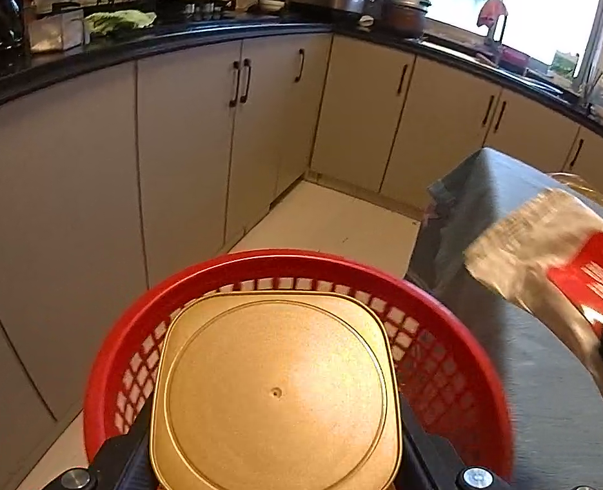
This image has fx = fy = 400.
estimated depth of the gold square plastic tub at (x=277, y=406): 9.0 cm.
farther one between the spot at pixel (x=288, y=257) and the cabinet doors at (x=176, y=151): The cabinet doors at (x=176, y=151).
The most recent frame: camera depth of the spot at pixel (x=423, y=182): 170.6 cm.
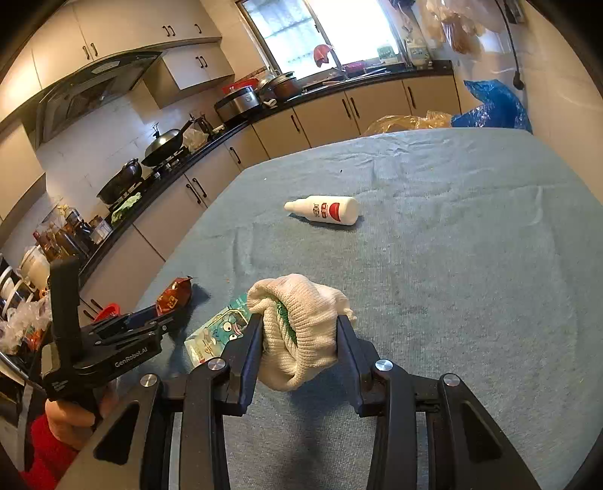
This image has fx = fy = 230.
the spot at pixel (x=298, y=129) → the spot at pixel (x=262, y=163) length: 111.6 cm.
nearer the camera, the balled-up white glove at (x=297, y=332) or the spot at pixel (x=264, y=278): The balled-up white glove at (x=297, y=332).
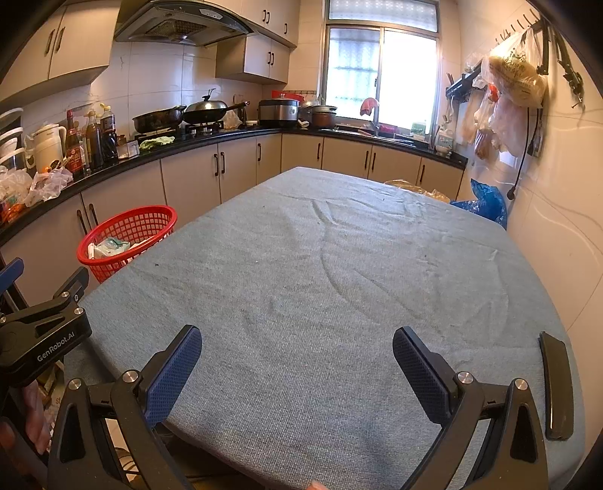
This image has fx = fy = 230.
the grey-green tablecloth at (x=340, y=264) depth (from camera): 28.8 cm.
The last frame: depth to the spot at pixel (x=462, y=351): 17.7 cm.
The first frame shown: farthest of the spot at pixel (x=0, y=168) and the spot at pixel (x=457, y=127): The spot at pixel (x=457, y=127).
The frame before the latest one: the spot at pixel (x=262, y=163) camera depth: 52.9 cm.
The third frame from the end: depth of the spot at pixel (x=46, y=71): 43.8 cm.
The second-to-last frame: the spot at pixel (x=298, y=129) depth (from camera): 141.7 cm.
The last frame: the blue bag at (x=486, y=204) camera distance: 68.8 cm.
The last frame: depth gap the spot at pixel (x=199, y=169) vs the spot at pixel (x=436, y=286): 78.2 cm.
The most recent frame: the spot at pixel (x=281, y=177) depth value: 57.7 cm.
